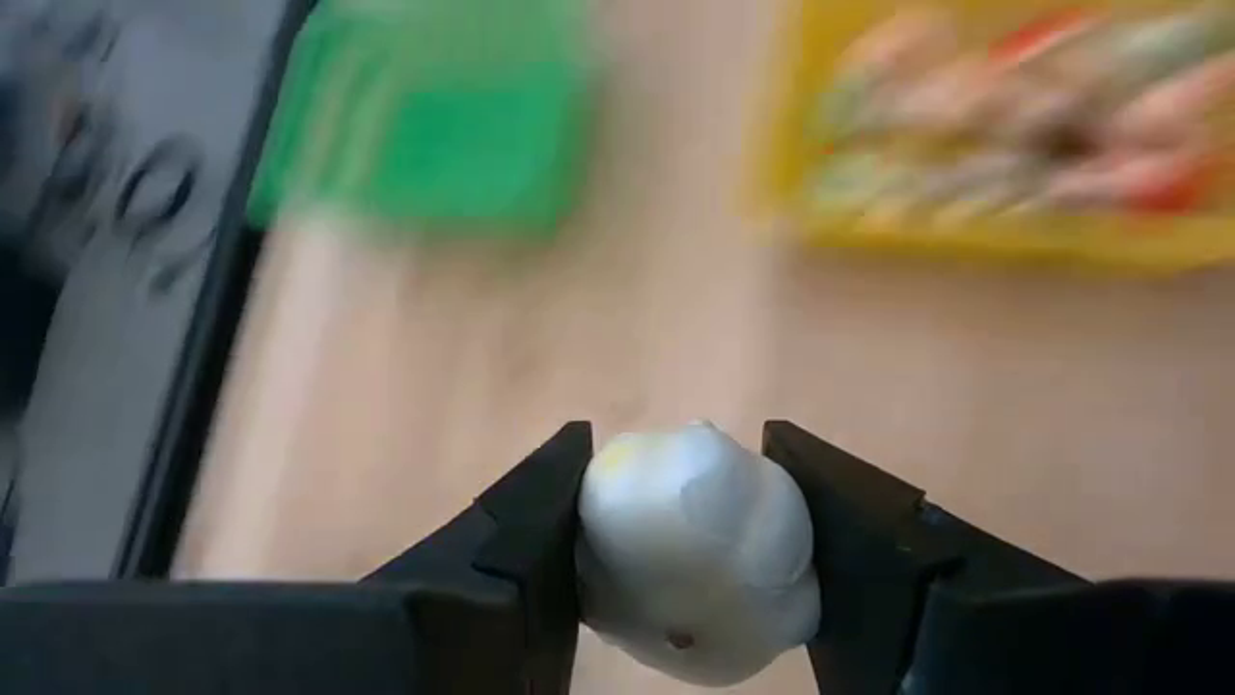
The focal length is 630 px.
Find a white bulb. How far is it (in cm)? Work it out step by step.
Location: (697, 539)
Opposite edges: (577, 570), (811, 541)
Apparent size = √((811 - 577)² + (570 - 541)²) = 236 px
Actual size ≈ 3.1 cm
Distance = focal length × actual size / apparent size = 630 × 3.1 / 236 = 8.3 cm
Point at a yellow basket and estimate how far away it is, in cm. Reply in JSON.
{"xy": [1154, 244], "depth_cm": 17.3}
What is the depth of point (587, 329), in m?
0.29
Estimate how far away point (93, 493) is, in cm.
159.3
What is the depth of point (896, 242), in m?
0.22
